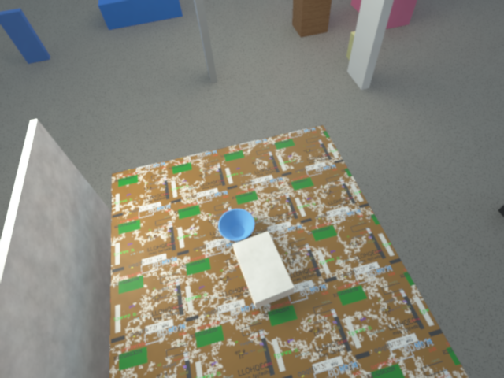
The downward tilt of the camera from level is 54 deg.
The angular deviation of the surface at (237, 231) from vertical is 90 deg.
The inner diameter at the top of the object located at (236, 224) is 106 mm.
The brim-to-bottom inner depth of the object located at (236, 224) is 46 mm.
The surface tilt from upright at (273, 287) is 90 deg.
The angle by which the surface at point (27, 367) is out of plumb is 0 deg.
